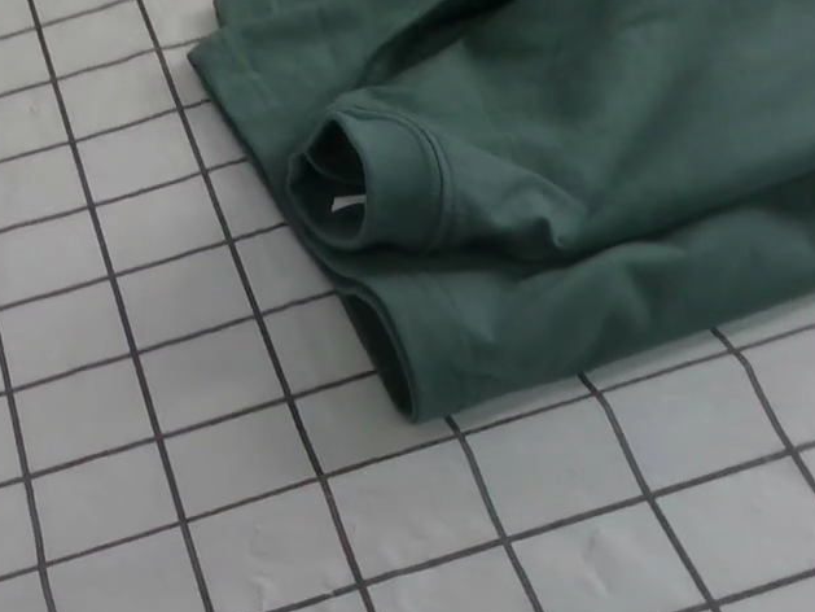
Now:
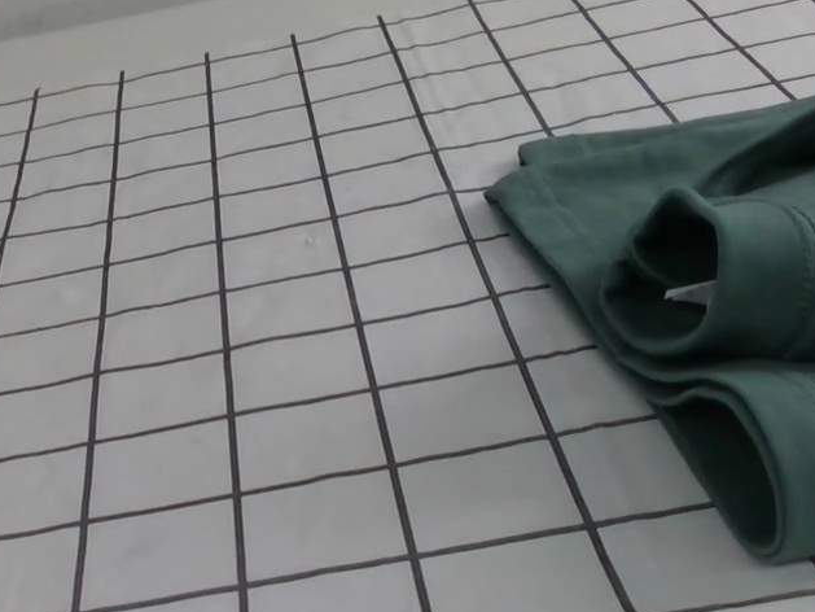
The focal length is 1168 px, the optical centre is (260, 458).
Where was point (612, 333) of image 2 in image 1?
[297, 218]
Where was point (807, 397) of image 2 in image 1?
[435, 300]
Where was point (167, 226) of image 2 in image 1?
out of view
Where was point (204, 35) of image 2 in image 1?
out of view
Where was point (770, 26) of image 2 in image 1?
out of view
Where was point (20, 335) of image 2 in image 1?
out of view
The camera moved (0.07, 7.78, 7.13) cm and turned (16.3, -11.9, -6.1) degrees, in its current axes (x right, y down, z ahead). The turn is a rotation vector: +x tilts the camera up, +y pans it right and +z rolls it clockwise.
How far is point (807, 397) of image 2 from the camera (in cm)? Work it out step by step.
Match in image 1: (435, 300)
Lens distortion: small
Without the rotation = (435, 300) rotated by (-16.3, 11.9, 6.1) degrees = (696, 670)
Parallax in y = 670 - 397 = 273 px
Pixels from centre = 670 - 458 = 212 px
Depth = (focal length * move down - pixels from centre * move ahead) / parallax = (1168 * 7.78 - 212 * 7.13) / 273 = (9087.04 - 1511.56) / 273 = 7575.48 / 273 = 27.7 cm
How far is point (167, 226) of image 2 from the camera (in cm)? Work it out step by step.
Match in image 1: out of view, so can't triangulate
Depth ~ 46.9 cm
